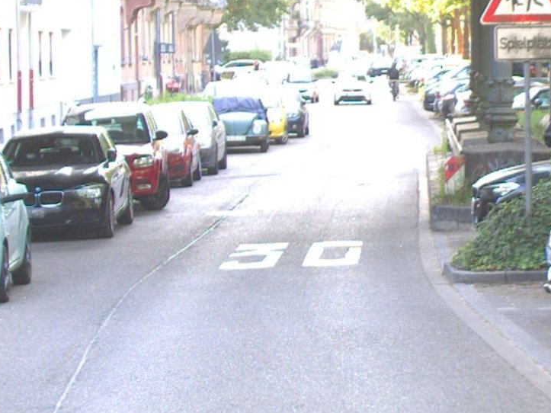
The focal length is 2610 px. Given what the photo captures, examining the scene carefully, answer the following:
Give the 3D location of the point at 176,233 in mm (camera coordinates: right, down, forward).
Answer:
(-1284, 343, 33847)

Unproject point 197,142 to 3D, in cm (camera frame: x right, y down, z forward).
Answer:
(-140, -116, 4740)

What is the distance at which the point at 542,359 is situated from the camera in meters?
17.0

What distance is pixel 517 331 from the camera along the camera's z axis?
745 inches

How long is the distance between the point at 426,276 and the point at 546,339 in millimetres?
6830

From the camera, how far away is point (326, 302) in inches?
888

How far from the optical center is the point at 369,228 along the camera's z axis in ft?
107

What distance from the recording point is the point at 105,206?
111 feet

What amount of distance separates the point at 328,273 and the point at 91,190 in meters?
8.35

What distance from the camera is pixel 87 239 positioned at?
109 feet

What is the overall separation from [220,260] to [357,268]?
239cm

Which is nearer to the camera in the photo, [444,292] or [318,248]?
[444,292]

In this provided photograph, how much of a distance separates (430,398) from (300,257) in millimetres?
13503

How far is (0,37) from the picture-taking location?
61807mm

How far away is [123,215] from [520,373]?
18.1 m

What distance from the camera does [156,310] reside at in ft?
72.8

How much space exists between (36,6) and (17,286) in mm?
43142

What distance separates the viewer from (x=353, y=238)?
1232 inches

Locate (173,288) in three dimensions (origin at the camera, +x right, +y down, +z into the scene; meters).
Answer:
(-0.96, 0.77, 24.76)
